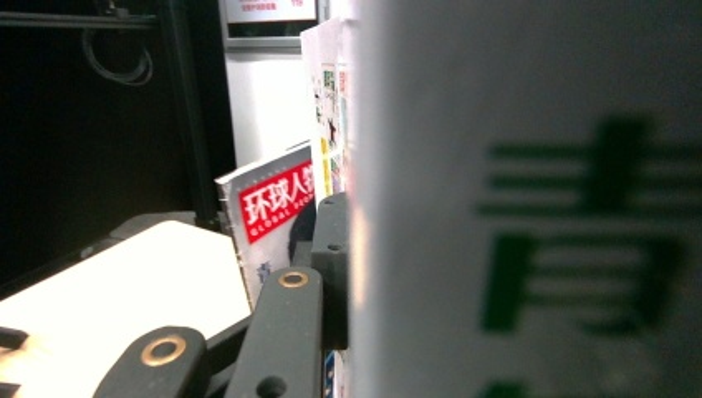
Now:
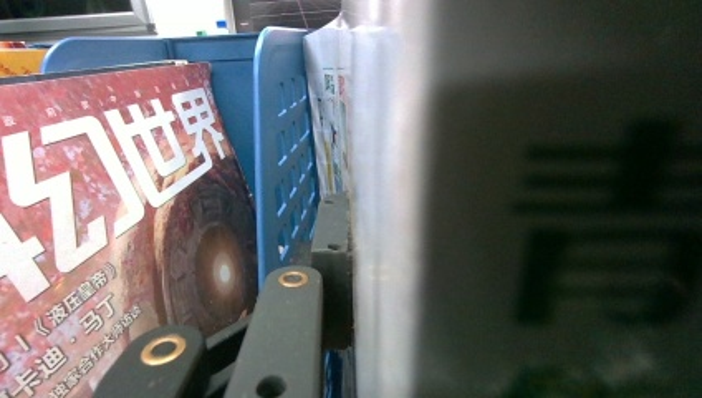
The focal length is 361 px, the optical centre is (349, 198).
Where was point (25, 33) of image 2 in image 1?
[244, 48]
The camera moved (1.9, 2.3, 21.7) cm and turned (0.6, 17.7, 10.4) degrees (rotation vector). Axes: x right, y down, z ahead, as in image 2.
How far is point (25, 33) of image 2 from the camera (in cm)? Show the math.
Same point in image 1: (244, 48)
Lens distortion: small
With the camera's turn undone = (244, 48) rotated by (-0.6, -17.7, -10.4) degrees = (76, 63)
Shift in x = 76 - 25 = 51 px
Pixels from centre = 76 - 349 = -273 px
Depth = (focal length * move right - pixels from centre * move ahead) / shift = (361 * 1.9 - (-273) * 21.7) / 51 = (685.9 - (-5924.1)) / 51 = 6610 / 51 = 129.6 cm
